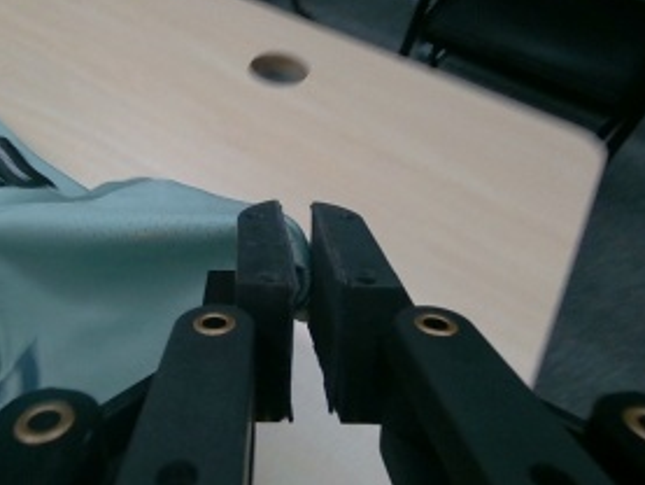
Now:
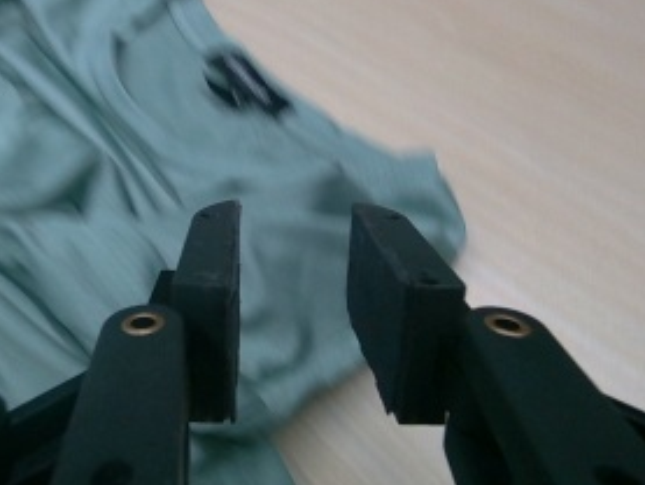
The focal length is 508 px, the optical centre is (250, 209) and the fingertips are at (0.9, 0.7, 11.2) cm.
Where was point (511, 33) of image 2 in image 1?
[262, 129]
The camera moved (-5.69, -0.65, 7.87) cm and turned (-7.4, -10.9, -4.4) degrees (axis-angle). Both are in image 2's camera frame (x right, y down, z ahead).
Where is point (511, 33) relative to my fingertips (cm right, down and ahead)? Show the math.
Match in image 1: (262, 129)
Lens distortion: small
Corrected for the turn = (262, 129) rotated by (7.4, 10.9, 4.4) degrees = (371, 62)
Disparity in x = 371 - 511 = -140 px
Pixels from centre = 371 - 250 = 121 px
Depth = (focal length * move right - pixels from centre * move ahead) / disparity = (508 * (-5.69) - 121 * 7.87) / (-140) = (-2890.52 - 952.27) / (-140) = -3842.79 / (-140) = 27.4 cm
Right of the camera = (x - centre x) * depth / focal length = (511 - 250) * 27.4 / 508 = 14.1 cm
Down from the camera = (y - centre y) * depth / focal length = (33 - 209) * 27.4 / 508 = -9.5 cm
Offset = (right, down, depth) - fingertips = (14.1, -9.5, 27.4) - (0.9, 0.7, 11.2) = (13.2, -10.2, 16.2) cm
Between the fingers? no
